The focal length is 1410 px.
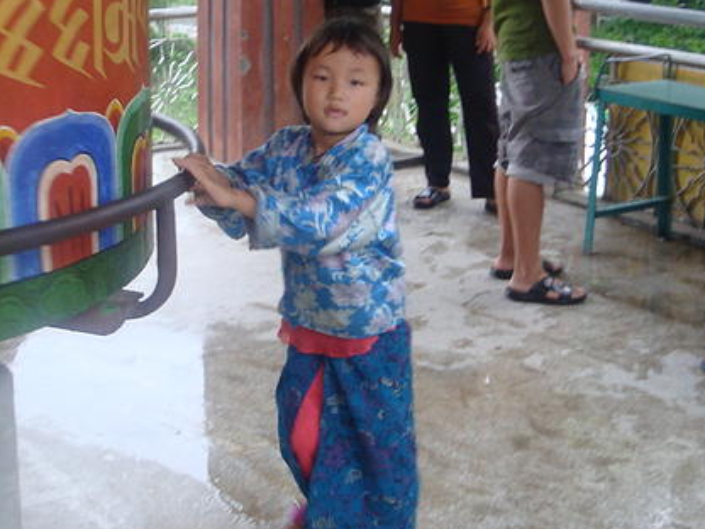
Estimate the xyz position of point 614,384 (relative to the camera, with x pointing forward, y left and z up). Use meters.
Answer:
(4.30, -0.79, -0.36)

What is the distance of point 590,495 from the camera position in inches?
140

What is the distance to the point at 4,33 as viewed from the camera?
212 cm

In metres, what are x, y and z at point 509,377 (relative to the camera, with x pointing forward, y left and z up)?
(4.33, -0.48, -0.34)

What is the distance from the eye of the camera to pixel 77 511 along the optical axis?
3.37 meters

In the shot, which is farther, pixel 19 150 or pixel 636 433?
pixel 636 433

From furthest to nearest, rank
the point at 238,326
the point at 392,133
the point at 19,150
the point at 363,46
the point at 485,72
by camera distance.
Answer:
the point at 392,133 → the point at 485,72 → the point at 238,326 → the point at 363,46 → the point at 19,150

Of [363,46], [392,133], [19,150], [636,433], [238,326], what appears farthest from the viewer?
[392,133]

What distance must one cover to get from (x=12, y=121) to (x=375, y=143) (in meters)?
0.89

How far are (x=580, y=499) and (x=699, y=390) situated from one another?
885 millimetres

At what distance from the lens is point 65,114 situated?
7.37 ft

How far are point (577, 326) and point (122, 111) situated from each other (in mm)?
2690

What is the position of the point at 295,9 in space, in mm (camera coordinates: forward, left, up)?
(6470, 264, 1185)

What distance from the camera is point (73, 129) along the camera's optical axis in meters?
2.27

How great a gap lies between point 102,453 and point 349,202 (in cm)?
130

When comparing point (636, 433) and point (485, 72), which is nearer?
point (636, 433)

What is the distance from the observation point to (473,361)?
14.6 feet

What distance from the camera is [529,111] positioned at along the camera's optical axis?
4845mm

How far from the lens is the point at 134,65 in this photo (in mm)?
2466

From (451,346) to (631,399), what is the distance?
0.66m

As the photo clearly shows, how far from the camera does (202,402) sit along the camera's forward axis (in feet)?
13.4

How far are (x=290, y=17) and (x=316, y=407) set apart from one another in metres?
3.73

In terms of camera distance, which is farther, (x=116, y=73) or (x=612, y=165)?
(x=612, y=165)
